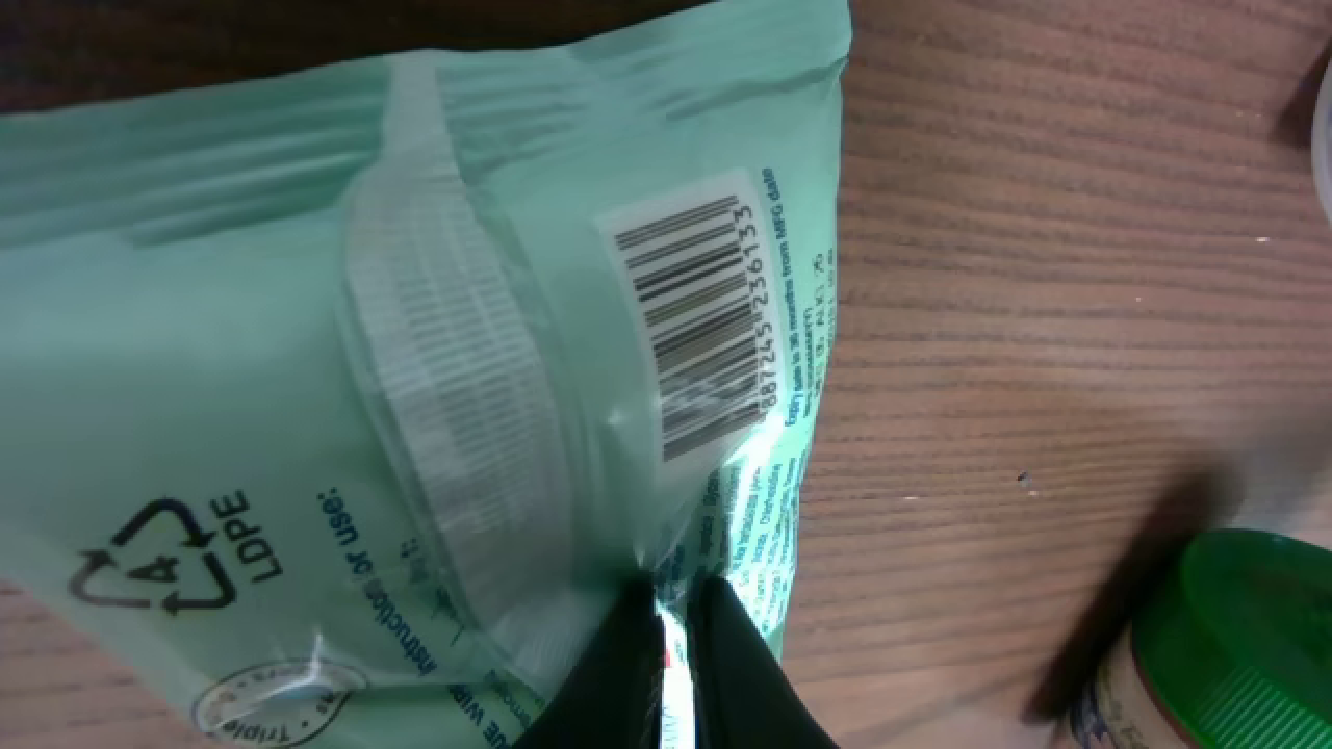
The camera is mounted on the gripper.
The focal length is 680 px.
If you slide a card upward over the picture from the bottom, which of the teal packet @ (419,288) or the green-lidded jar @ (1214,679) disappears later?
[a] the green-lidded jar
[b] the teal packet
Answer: b
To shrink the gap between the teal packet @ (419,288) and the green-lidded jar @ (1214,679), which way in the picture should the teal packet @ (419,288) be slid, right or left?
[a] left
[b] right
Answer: b
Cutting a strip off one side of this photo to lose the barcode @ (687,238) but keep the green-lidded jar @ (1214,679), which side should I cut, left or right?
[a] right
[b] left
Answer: b
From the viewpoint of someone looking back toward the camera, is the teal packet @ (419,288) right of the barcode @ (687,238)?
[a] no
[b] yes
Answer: b
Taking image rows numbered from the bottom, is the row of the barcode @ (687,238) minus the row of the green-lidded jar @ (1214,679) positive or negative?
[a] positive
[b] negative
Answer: a
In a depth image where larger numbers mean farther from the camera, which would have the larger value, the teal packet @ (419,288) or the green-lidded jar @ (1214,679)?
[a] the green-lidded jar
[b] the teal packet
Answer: a
